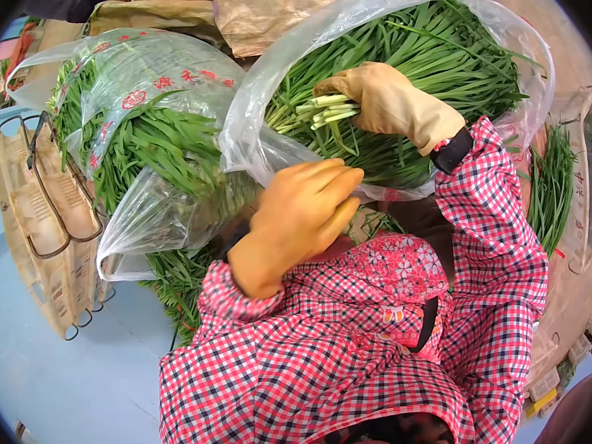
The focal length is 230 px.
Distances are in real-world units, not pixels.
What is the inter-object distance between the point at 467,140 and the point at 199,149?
12.85 inches

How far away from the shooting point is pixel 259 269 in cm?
23.6

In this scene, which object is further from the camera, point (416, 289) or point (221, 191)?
point (221, 191)

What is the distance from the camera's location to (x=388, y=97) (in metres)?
0.196

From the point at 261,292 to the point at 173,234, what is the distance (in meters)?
0.146

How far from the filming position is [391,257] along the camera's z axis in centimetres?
33.6

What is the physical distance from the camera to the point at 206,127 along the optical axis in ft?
1.003

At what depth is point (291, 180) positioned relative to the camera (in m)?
0.222

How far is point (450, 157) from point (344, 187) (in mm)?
119

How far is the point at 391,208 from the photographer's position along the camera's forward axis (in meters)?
0.556

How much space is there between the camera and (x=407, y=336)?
288mm

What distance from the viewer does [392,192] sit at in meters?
0.365

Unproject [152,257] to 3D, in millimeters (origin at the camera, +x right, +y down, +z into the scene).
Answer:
(-241, 59, 323)

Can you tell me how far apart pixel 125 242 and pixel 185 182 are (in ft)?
0.370

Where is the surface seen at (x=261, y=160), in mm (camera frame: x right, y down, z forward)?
(-40, -72, 257)

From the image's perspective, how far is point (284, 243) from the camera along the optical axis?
220mm

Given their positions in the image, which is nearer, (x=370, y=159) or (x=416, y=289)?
(x=416, y=289)

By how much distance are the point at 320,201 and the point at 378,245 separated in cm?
24.0

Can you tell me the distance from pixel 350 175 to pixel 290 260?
108 millimetres

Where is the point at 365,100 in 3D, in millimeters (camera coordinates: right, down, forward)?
(73, -129, 209)
